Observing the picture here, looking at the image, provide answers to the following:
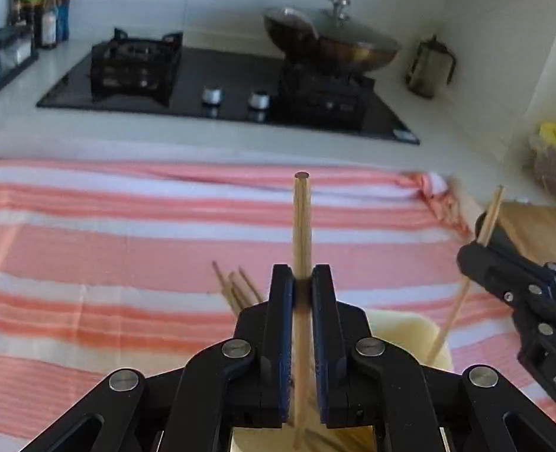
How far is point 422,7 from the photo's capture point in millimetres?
919

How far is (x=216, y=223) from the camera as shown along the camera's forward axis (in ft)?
1.586

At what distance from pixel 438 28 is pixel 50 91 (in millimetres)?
1082

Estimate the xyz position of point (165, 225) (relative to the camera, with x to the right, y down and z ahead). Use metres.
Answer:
(-0.147, 0.001, 0.461)

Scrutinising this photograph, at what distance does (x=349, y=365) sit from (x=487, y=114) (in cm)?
92.9

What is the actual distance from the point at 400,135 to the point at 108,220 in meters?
0.560

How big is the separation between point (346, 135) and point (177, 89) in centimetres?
34.3

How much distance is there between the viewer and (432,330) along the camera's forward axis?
0.267 m

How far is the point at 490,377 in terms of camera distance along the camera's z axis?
0.065 m

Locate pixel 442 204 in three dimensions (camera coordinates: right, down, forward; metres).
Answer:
(0.293, -0.032, 0.604)

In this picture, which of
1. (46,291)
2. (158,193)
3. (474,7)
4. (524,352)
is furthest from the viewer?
(474,7)

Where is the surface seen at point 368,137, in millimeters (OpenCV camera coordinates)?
(173, -167, 667)

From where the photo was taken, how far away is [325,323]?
0.091 meters

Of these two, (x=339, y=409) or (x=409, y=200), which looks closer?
(x=339, y=409)

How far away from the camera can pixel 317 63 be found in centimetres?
67.0

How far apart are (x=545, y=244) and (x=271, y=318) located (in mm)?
572

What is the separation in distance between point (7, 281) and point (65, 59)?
2.028 feet

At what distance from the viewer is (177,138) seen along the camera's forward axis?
1.735 ft

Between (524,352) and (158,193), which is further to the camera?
(158,193)

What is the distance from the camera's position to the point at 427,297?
0.456 meters

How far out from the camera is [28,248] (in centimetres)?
37.6

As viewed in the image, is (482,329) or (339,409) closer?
(339,409)

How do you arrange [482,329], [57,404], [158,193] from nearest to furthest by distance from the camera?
[57,404] < [482,329] < [158,193]
